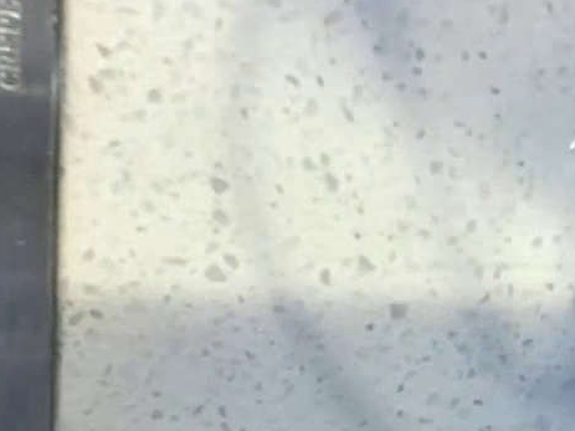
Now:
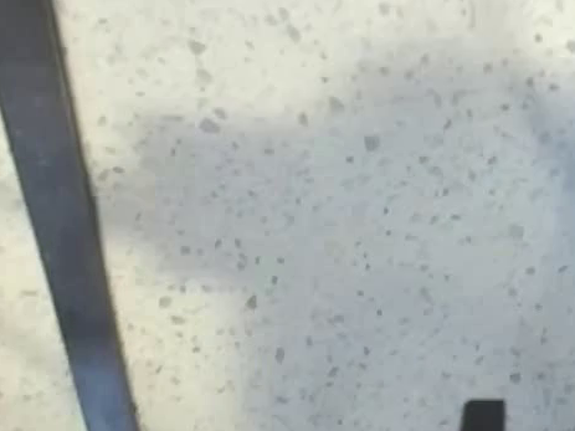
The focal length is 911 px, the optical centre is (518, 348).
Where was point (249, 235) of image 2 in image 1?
[237, 404]
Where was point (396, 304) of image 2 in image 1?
out of view
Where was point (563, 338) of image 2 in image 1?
out of view
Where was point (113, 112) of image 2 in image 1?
[104, 247]
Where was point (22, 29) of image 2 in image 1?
[16, 141]
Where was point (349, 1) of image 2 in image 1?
[399, 157]
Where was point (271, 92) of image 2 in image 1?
[294, 244]
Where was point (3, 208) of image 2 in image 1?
out of view
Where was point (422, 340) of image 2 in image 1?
out of view
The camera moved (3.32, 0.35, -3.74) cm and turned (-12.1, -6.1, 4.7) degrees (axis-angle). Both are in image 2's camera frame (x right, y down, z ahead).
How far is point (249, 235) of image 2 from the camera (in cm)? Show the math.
Match in image 1: (237, 404)
Lens distortion: small
Without the rotation = (237, 404) rotated by (12.1, 6.1, -4.7) degrees = (336, 230)
Disparity in x = 336 - 249 = 87 px
Pixels from centre = 336 - 518 = -182 px
Depth = (focal length * move right - pixels from centre * move ahead) / disparity = (911 * 3.32 - (-182) * (-3.74)) / 87 = (3024.52 - 680.68) / 87 = 2343.84 / 87 = 26.9 cm
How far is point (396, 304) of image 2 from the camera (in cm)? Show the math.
Match in image 1: out of view, so can't triangulate
Estimated depth ~ 28.7 cm
